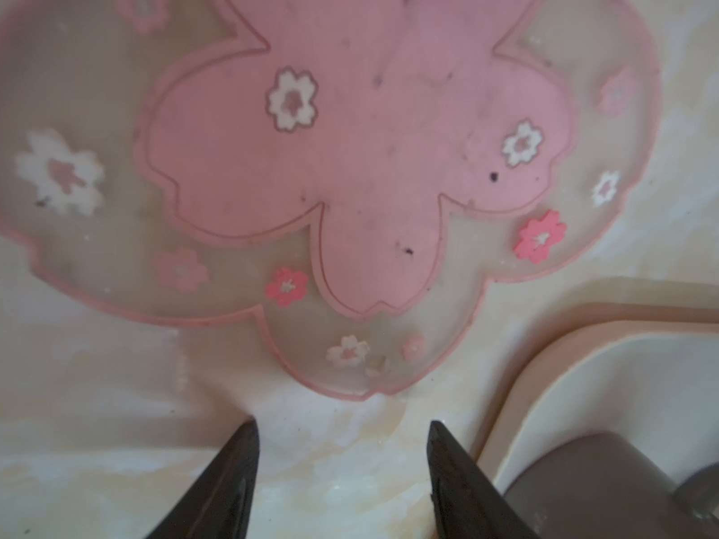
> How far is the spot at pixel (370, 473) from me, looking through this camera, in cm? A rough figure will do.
12
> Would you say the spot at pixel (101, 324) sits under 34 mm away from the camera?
no
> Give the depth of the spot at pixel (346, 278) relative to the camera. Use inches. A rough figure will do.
3
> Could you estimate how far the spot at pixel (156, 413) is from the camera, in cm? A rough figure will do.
8
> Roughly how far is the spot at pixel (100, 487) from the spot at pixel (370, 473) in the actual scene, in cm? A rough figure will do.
9
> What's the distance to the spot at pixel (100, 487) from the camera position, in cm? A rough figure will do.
9
